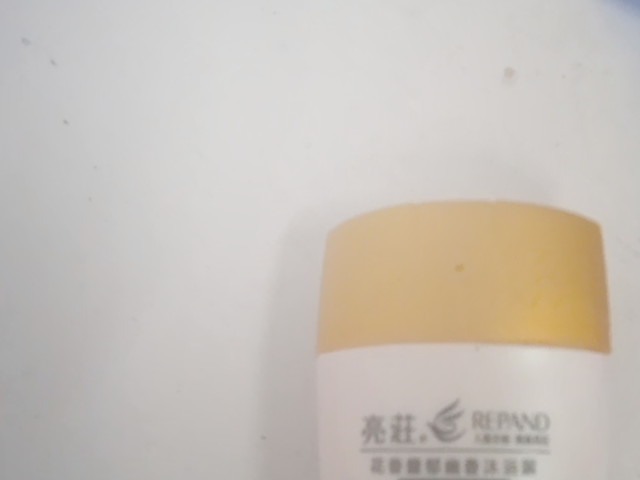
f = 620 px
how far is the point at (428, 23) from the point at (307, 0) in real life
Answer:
22 mm
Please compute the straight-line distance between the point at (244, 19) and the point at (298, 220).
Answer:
37 mm
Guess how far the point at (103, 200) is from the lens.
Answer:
123 mm
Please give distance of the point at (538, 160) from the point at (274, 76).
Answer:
49 mm
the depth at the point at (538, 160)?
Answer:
102 mm
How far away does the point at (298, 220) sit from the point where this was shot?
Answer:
111 mm
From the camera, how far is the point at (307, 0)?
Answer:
123 mm
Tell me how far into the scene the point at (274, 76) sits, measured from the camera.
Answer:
120 mm
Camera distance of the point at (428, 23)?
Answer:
115 mm
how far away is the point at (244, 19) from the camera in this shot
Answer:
125 mm
